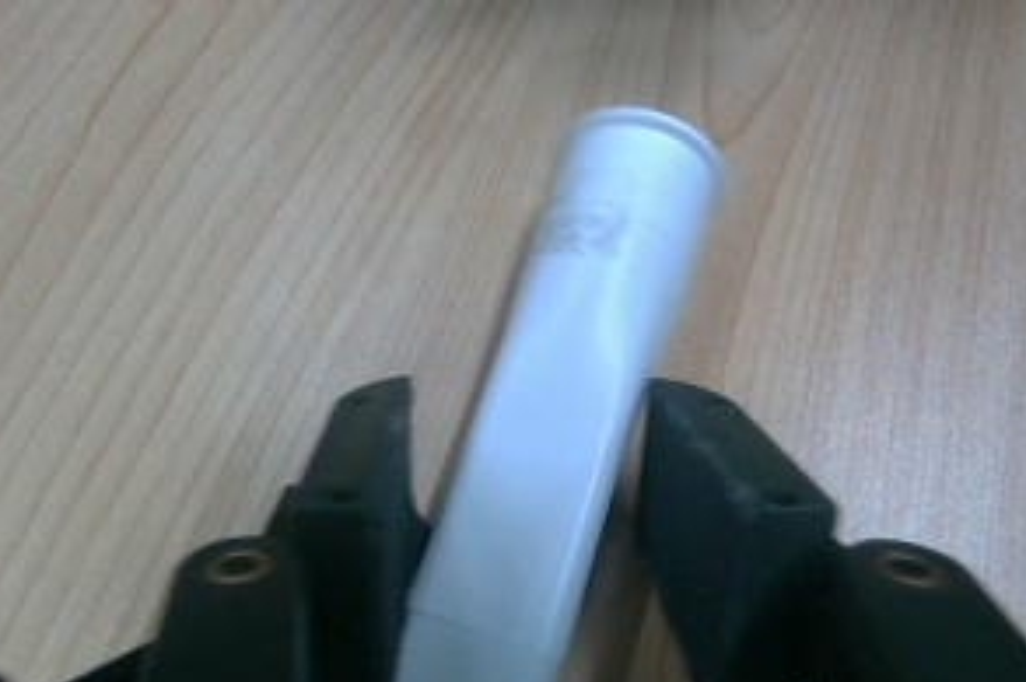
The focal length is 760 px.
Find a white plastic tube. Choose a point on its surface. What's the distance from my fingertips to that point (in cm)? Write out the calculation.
Where the fingertips would meet: at (523, 470), depth ≈ 11.4 cm
White plastic tube: at (572, 403), depth ≈ 9.2 cm
Ahead = object depth − fingertip depth = 9.2 − 11.4 = -2.2 cm
Right of the fingertips ≈ 0.4 cm
Down from the fingertips ≈ -0.9 cm
Distance = √(ahead² + right² + down²) = √((-2.2)² + 0.4² + (-0.9)²) = 2.4 cm
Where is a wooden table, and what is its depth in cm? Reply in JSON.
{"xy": [64, 225], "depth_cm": 14.9}
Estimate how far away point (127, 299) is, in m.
0.139
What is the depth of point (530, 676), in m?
0.092
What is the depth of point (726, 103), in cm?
14.3
